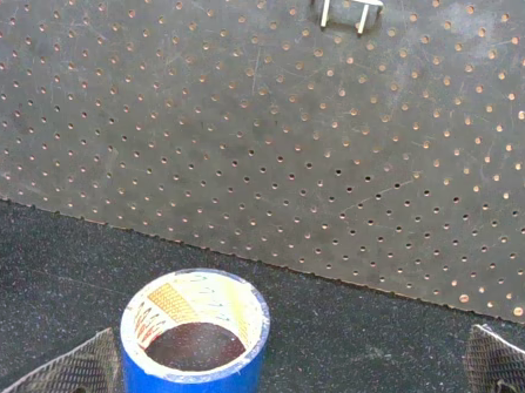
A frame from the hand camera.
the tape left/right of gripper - Left
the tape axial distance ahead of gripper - 13.7 centimeters
